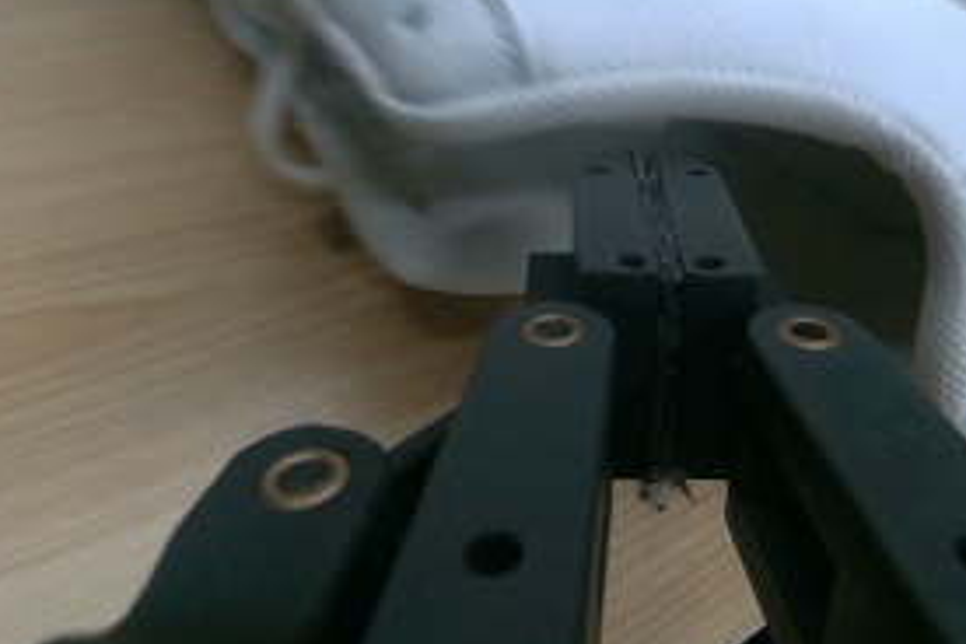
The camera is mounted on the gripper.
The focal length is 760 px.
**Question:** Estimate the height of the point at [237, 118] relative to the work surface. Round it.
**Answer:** 0 cm

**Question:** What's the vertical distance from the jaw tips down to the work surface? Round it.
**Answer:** 5 cm

